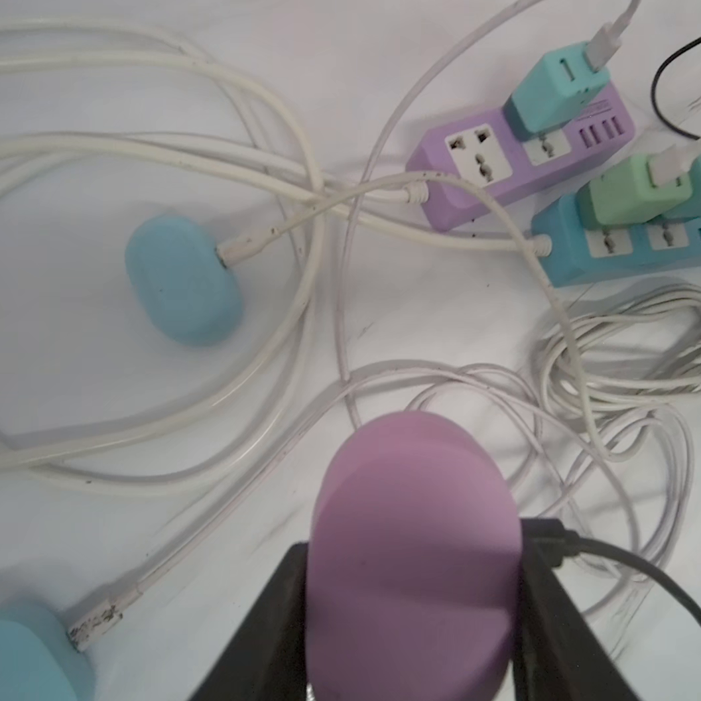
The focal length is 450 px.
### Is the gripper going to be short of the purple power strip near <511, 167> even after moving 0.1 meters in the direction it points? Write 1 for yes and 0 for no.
1

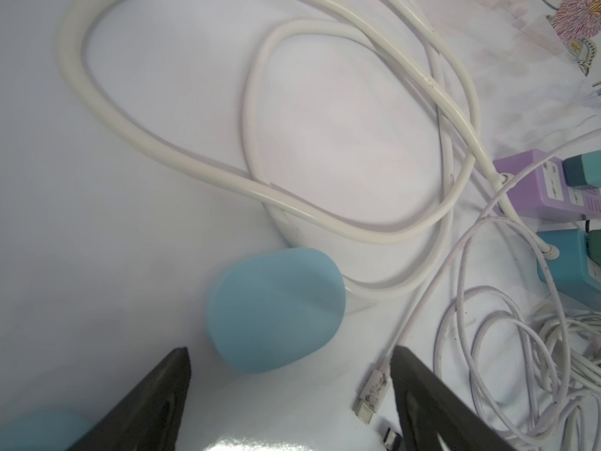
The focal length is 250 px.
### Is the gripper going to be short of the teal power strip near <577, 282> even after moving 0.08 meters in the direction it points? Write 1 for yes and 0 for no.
1

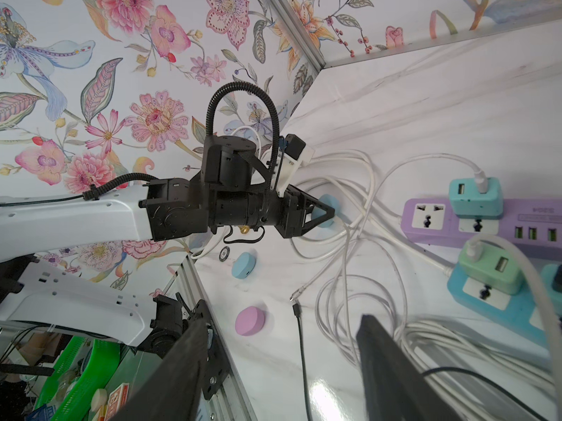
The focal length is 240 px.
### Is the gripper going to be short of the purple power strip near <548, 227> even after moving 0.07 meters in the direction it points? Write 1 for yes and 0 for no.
1

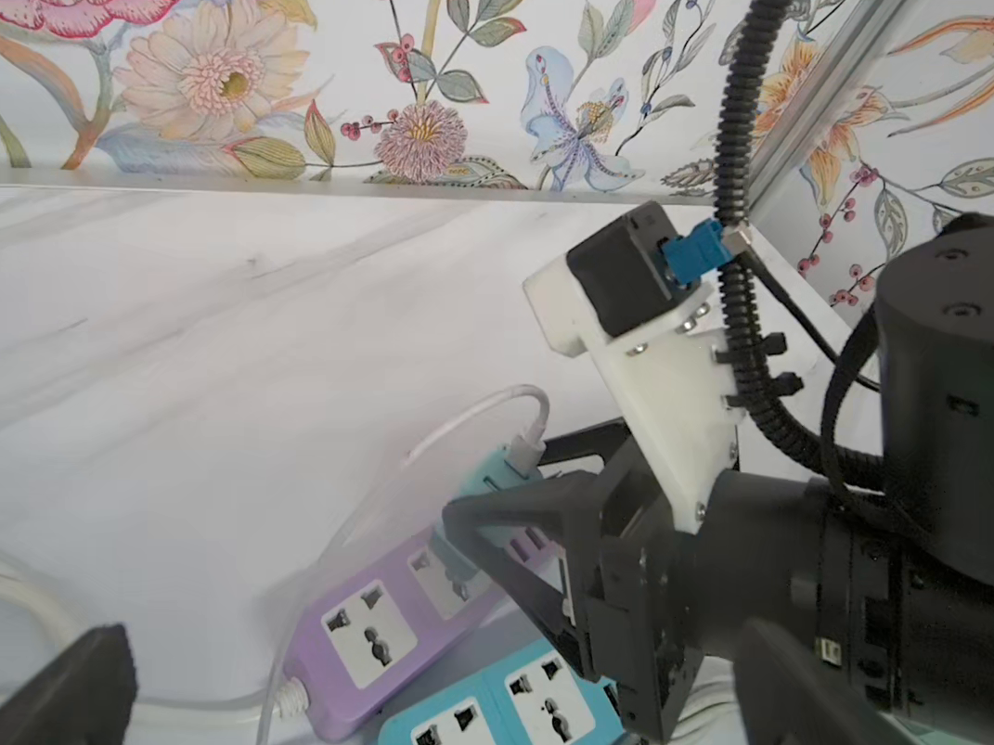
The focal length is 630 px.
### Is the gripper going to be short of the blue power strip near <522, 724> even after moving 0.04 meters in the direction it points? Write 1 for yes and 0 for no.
1

